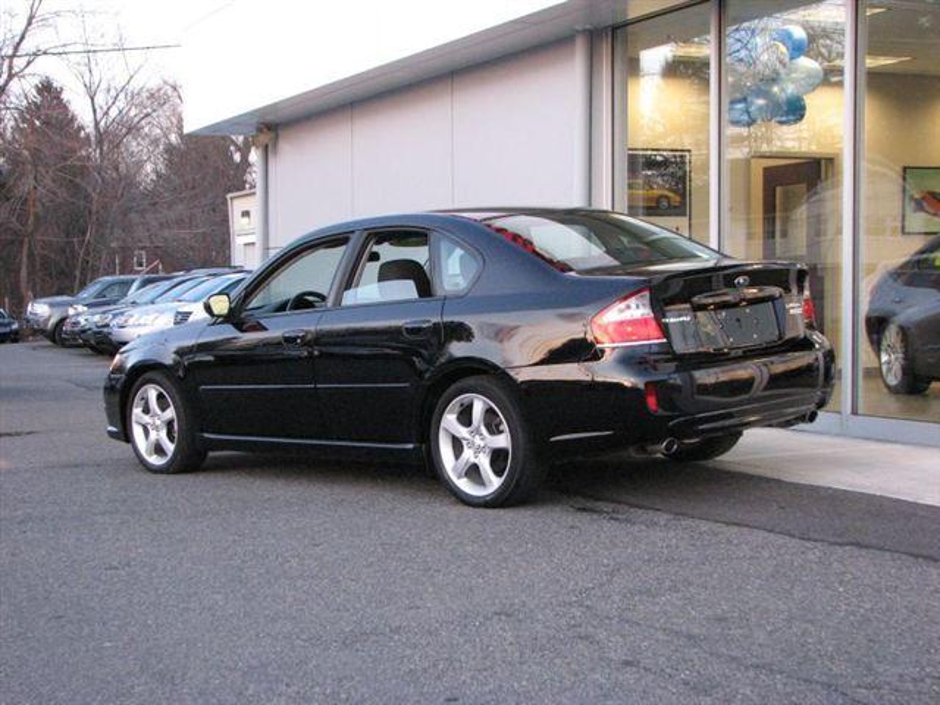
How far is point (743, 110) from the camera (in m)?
10.508
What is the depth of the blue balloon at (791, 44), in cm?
993.8
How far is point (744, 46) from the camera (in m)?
10.430
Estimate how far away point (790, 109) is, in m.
10.062
